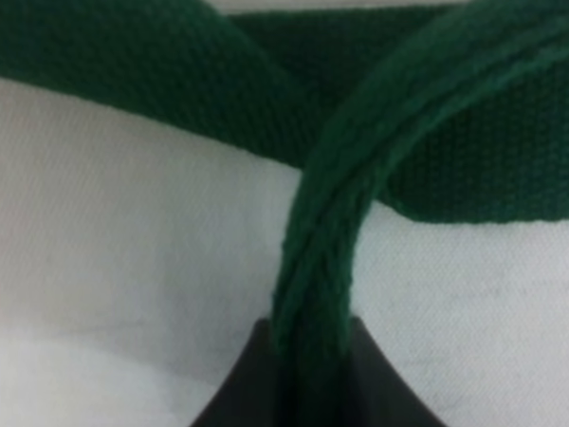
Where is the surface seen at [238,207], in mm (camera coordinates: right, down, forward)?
(-10, -1, 120)

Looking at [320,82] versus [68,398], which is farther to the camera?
[68,398]

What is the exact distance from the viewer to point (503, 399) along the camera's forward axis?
0.135m

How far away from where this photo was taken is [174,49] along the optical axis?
0.102m

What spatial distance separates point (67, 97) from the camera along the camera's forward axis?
11.4 centimetres

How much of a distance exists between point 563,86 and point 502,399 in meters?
0.073

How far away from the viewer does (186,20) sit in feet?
0.333

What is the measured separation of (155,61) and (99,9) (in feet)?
0.040

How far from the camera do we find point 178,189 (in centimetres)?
11.9

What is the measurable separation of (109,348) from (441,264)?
7.7cm

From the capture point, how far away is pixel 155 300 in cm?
12.7

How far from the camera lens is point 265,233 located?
12.2 cm

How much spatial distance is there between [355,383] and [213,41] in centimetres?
6.4

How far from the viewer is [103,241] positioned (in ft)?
0.405

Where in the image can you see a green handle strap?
[315,275]

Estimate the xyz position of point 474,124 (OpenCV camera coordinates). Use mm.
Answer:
(35, -16, 106)
